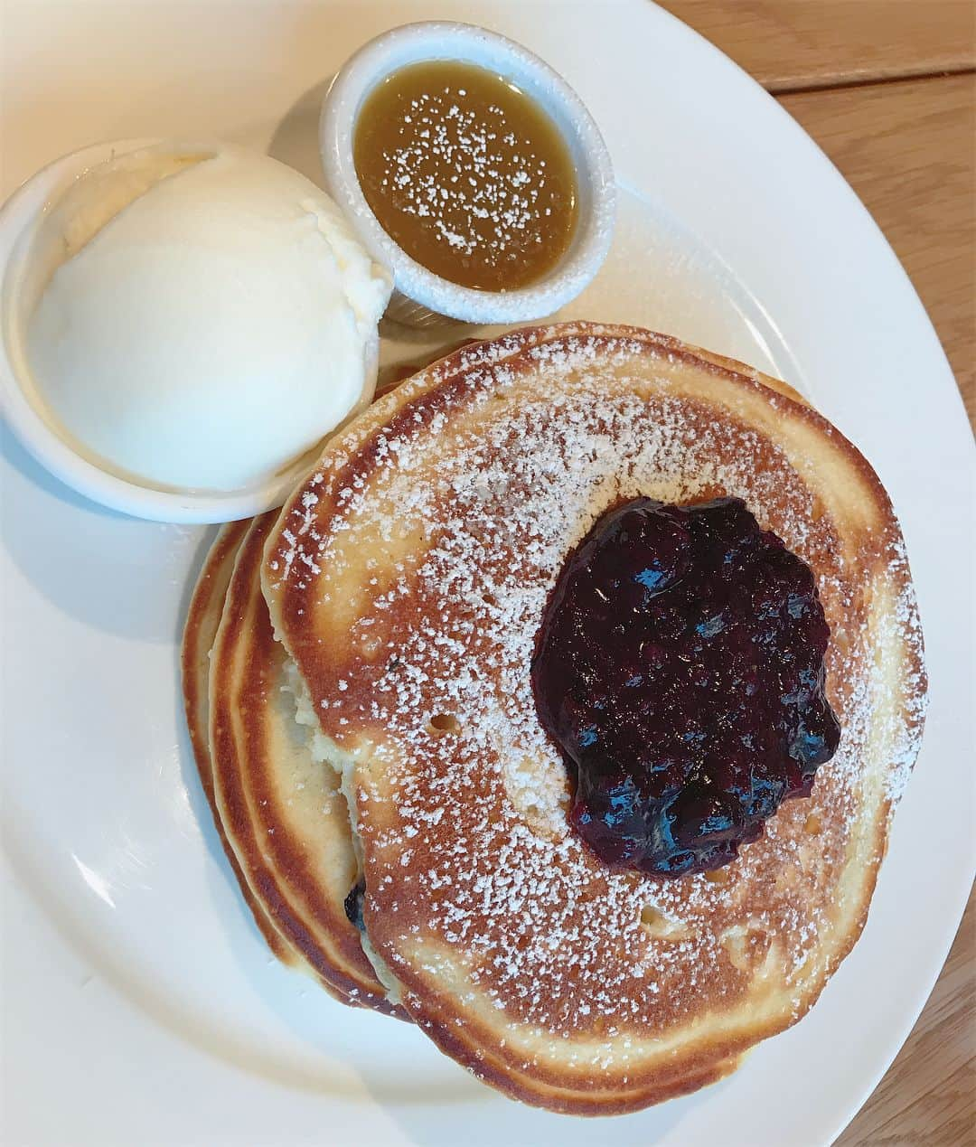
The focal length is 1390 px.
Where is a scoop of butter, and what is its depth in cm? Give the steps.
Location: (201, 316)
Endpoints: (35, 296), (373, 337)
Size in the image = √((373 − 35)² + (337 − 296)²) = 340 px
Physical size ≈ 5.6 cm
Distance from the camera = focal length × physical size / size in the image = 1390 × 5.6 / 340 = 22.9 cm
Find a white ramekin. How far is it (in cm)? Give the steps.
Location: (537, 85)
Endpoints: (376, 39), (558, 307)
Size in the image = √((558 − 376)² + (307 − 39)²) = 324 px
Physical size ≈ 5.9 cm
Distance from the camera = focal length × physical size / size in the image = 1390 × 5.9 / 324 = 25.3 cm
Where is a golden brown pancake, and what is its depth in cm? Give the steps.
Location: (482, 759)
Endpoints: (528, 329), (631, 1109)
Size in the image = √((631 − 528)² + (1109 − 329)²) = 787 px
Physical size ≈ 14.0 cm
Distance from the camera = focal length × physical size / size in the image = 1390 × 14.0 / 787 = 24.7 cm
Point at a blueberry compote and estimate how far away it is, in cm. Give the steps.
Location: (684, 683)
Endpoints: (680, 873), (687, 508)
Size in the image = √((687 − 680)² + (873 − 508)²) = 365 px
Physical size ≈ 6.3 cm
Distance from the camera = focal length × physical size / size in the image = 1390 × 6.3 / 365 = 24.0 cm
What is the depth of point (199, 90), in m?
0.27
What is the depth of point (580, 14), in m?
0.29
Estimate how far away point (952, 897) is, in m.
0.30
